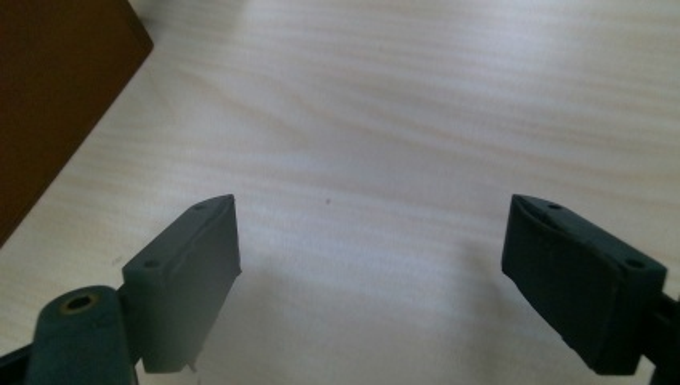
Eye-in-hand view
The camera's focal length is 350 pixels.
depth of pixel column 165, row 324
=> I'd estimate 64 mm.
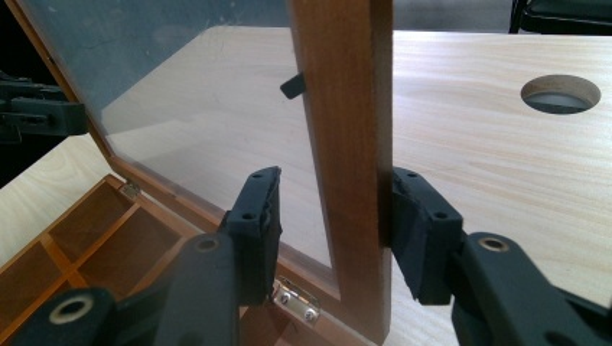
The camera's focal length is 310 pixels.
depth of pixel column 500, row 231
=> I'd estimate 192 mm.
